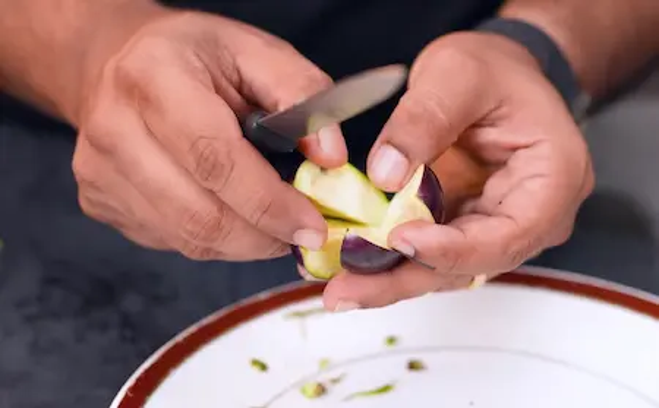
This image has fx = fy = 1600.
Operator: How far does the cut eggplant segment near x=362, y=217 lie from the point of view of this shot? (Unit: mm)
Robot: about 732 mm
Operator: What depth would a depth sensor at the camera report for the knife? (Unit: mm)
Robot: about 692 mm
Operator: camera to the green bit on plate near x=371, y=392 distance pls
(Unit: mm)
Robot: about 784 mm
Operator: Length of the straight line joining the green bit on plate near x=371, y=392 and the cut eggplant segment near x=362, y=217? (Unit: mm)
Robot: about 101 mm
Operator: Work out how far pixel x=525, y=293 is from the camera's viewpoint. (Unit: mm)
Robot: about 827 mm
Operator: What's the distance to pixel x=21, y=291 from the camera position? (Unit: mm)
Robot: about 863 mm
Operator: distance camera pixel x=186, y=202
(Unit: mm)
Robot: about 744 mm
